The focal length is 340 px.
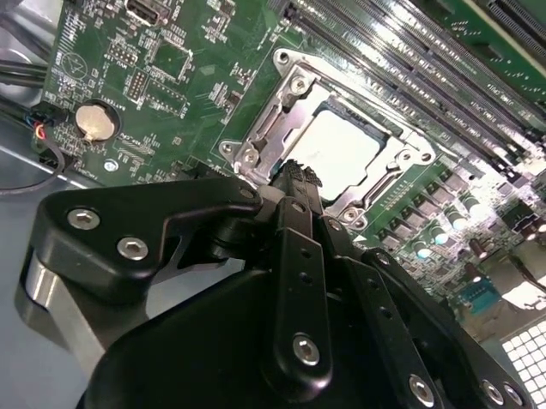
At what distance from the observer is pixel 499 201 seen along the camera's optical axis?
201 mm

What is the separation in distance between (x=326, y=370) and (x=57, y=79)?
0.19 meters

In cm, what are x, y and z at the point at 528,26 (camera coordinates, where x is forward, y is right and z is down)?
(14.1, 10.7, -7.5)

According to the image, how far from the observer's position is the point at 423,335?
0.316 ft

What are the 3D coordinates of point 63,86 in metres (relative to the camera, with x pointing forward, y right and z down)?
(0.171, -0.107, -0.060)

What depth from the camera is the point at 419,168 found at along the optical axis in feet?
0.62

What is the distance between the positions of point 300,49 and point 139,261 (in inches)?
5.06

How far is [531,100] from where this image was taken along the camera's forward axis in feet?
0.53

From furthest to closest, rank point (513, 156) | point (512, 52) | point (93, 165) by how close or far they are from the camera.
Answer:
point (93, 165)
point (513, 156)
point (512, 52)

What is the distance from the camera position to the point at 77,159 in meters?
0.20

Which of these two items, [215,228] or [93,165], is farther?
[93,165]

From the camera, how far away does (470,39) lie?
0.14 metres

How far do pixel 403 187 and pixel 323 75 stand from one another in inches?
3.19

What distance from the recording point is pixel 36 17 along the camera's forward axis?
0.17 metres

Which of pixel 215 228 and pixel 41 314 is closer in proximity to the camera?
pixel 41 314

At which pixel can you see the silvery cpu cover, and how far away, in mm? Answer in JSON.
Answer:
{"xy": [286, 101], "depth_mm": 168}

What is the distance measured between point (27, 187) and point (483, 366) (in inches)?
7.90

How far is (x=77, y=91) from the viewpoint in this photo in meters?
0.17
